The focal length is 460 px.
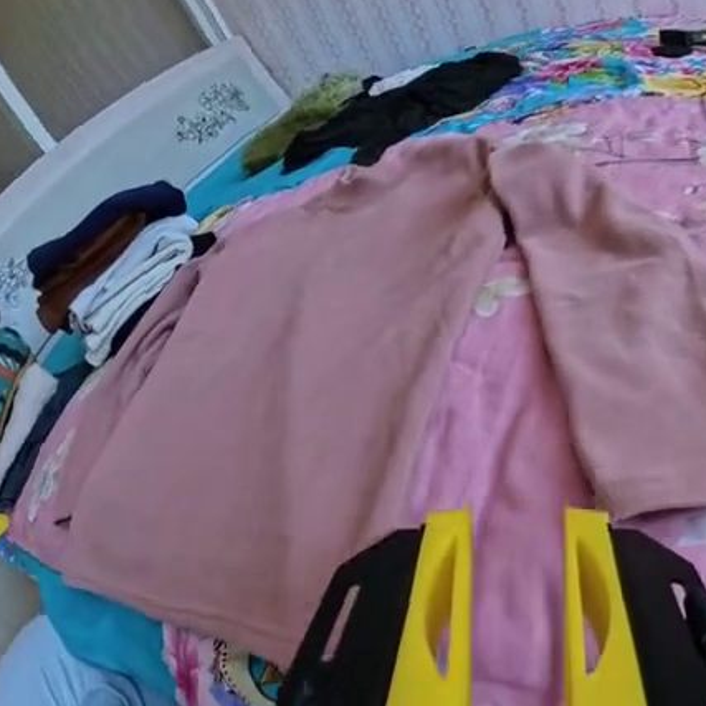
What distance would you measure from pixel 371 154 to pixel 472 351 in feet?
2.450

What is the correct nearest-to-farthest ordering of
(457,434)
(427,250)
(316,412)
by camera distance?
(457,434), (316,412), (427,250)

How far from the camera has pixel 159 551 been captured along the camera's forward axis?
460 mm

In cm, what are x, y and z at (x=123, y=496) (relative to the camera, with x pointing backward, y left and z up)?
(-58.4, 31.4, -16.1)

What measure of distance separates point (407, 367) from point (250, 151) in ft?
4.807

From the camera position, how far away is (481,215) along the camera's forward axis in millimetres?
528

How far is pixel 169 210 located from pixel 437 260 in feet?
2.557

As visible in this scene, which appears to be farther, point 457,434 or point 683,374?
point 457,434

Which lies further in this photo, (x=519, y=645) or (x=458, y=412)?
(x=458, y=412)

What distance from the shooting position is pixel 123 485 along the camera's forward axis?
604 millimetres

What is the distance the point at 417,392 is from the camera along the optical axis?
392mm

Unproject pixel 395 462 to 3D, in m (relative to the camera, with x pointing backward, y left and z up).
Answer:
(-0.350, -0.031, -0.082)

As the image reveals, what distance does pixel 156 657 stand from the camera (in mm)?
447

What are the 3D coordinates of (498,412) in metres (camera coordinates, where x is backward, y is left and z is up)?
(-0.334, -0.107, -0.042)

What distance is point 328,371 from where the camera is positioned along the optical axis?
0.488m

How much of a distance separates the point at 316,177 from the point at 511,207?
0.725m

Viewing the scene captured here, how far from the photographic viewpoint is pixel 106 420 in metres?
0.784

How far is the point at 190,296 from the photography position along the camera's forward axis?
0.934 meters

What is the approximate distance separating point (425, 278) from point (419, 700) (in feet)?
1.602

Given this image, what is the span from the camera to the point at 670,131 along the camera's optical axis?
550mm

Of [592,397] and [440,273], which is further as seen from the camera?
[440,273]

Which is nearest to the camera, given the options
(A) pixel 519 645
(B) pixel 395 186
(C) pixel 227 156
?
(A) pixel 519 645

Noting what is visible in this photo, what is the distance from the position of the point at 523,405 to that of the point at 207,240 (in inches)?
37.21
